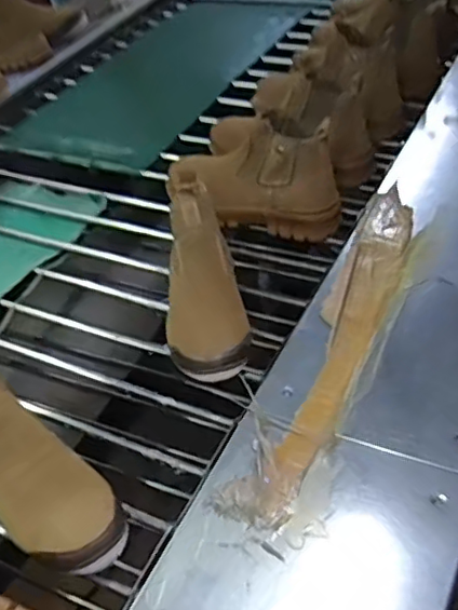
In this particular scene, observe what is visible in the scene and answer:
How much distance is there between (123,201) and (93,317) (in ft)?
0.886

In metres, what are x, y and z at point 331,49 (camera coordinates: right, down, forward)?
(0.166, -0.410, 1.107)

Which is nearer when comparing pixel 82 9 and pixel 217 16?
pixel 82 9

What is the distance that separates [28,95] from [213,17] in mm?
571

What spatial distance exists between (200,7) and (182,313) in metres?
1.272

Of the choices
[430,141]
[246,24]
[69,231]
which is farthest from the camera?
[246,24]

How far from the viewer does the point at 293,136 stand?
898 mm

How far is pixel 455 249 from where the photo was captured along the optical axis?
84.4 centimetres

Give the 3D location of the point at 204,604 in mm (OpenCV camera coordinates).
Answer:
(-20, 249, 522)

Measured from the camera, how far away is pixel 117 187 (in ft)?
3.675

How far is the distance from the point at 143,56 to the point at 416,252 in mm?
1008

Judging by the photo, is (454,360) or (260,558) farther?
(454,360)

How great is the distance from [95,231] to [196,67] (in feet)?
2.197

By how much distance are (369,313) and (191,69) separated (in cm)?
97.2

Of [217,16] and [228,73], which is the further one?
[217,16]

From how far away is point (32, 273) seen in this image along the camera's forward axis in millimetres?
956

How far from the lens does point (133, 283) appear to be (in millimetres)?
917

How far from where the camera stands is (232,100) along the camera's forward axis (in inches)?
51.34

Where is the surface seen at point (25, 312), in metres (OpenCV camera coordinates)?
(-0.279, 0.013, 0.901)

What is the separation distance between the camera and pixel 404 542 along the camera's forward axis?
1.780 feet

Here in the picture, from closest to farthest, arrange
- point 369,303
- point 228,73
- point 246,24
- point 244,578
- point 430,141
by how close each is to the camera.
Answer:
point 244,578 < point 369,303 < point 430,141 < point 228,73 < point 246,24

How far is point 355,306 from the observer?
2.533 ft

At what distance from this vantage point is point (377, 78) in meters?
1.083
